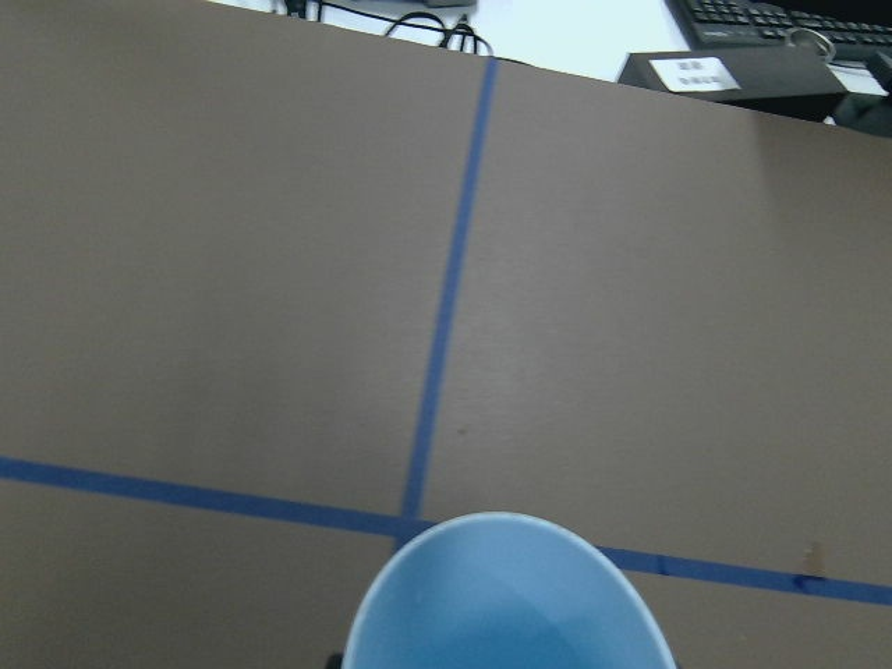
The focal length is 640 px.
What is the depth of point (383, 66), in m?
0.51
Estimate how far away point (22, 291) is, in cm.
36.3
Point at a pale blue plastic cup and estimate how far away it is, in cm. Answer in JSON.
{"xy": [491, 591], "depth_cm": 17.4}
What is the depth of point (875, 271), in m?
0.47
